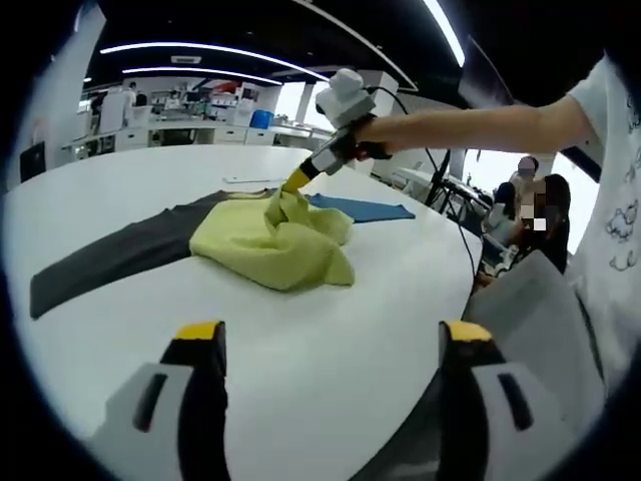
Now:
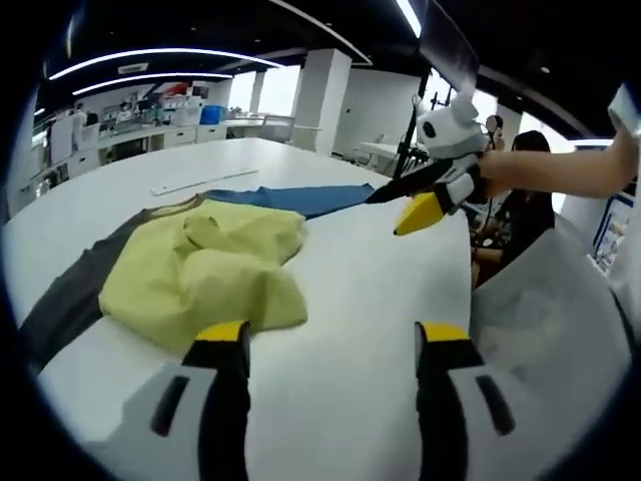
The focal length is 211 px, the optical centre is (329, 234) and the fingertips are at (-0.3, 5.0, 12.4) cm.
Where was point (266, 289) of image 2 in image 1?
[332, 257]
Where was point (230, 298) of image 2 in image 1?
[309, 257]
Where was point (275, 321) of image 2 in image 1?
[333, 280]
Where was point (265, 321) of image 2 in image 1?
[327, 278]
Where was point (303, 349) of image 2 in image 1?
[349, 301]
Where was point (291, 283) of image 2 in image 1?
[347, 258]
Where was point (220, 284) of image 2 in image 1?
[305, 246]
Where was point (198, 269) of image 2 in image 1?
[291, 234]
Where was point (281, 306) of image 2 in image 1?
[338, 271]
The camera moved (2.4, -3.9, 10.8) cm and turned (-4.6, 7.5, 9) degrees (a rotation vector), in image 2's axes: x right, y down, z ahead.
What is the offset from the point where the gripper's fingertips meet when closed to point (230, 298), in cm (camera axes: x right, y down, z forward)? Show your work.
Match in image 1: (309, 257)
Lens distortion: too large to triangulate
Estimated depth: about 14.7 cm
Right of the camera: about -7.7 cm
Down from the camera: about 5.0 cm
From the fingertips = (right, down, depth) - fingertips = (-7.7, 5.0, 14.7) - (-0.3, 5.0, 12.4) = (-7.4, 0.0, 2.3) cm
Would closing now pinch that exact spot? no
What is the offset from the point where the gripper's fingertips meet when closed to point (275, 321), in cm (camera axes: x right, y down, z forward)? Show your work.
Match in image 1: (333, 280)
Lens distortion: too large to triangulate
Estimated depth: about 17.7 cm
Right of the camera: about -4.9 cm
Down from the camera: about 7.9 cm
From the fingertips = (right, down, depth) - fingertips = (-4.9, 7.9, 17.7) - (-0.3, 5.0, 12.4) = (-4.6, 2.9, 5.3) cm
Would closing now pinch that exact spot? no
